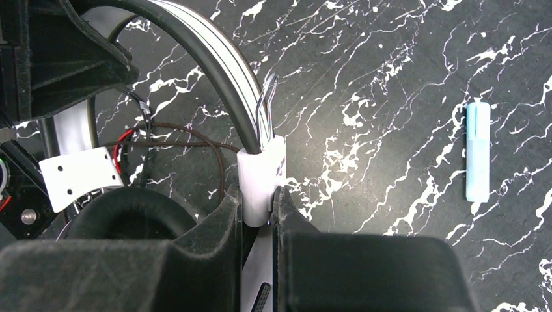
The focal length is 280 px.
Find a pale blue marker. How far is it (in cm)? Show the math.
Pixel: (478, 115)
Edge pixels: (477, 201), (478, 102)
Apparent size = √((478 - 477)² + (201 - 102)²) = 99 px
Physical size ≈ 11.7 cm
Distance from the camera = focal length · physical size / apparent size = 280 · 11.7 / 99 = 33.1 cm
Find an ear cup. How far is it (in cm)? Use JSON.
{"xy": [133, 214], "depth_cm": 19.7}
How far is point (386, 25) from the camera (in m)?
0.355
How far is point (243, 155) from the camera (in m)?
0.131
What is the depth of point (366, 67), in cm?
35.4
